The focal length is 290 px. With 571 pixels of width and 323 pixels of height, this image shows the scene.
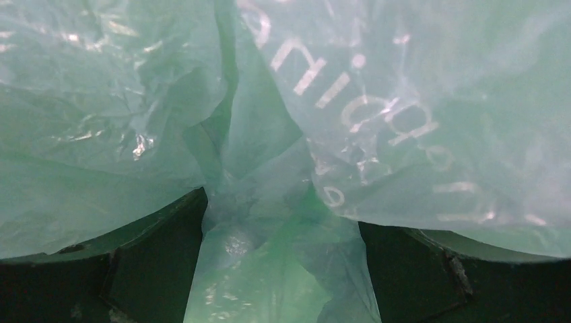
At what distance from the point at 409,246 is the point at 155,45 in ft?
0.443

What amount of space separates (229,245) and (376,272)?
69 millimetres

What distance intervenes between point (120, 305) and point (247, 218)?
76mm

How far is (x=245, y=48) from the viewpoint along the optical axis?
0.133 m

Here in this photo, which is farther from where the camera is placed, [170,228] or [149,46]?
[149,46]

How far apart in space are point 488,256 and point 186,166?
4.86 inches

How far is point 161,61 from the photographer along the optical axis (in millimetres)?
137

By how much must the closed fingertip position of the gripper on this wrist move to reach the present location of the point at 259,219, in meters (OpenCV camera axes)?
(-0.011, 0.012, -0.006)

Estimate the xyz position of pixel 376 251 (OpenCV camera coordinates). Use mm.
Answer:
(37, 36, 117)

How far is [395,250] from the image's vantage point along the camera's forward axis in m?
0.098

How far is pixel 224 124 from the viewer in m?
0.140

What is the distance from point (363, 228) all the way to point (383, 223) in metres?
0.024

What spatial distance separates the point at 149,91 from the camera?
13.9 cm

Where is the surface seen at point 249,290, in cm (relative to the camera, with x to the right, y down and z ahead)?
(-1.7, 6.3, 14.4)

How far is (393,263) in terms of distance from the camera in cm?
10.0

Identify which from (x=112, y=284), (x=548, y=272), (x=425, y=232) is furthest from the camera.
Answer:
(x=425, y=232)

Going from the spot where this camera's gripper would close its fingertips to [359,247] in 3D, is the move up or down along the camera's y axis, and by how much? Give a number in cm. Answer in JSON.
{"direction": "down", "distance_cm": 2.6}

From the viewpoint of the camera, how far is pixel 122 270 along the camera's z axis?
0.071 metres

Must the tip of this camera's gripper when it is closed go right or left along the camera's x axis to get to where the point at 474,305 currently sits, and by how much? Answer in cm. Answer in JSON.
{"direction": "right", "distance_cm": 4.1}

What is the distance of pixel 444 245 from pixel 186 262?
94mm

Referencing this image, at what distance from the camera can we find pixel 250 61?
13.4cm

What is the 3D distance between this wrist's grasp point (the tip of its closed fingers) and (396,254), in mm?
67

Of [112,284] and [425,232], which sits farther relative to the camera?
[425,232]

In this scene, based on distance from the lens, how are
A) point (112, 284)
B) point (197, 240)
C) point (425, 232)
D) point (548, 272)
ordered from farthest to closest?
point (197, 240), point (425, 232), point (112, 284), point (548, 272)

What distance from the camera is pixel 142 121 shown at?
142 mm

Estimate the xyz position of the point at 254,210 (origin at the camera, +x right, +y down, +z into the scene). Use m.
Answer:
(-0.014, 0.024, 0.143)

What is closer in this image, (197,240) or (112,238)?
(112,238)
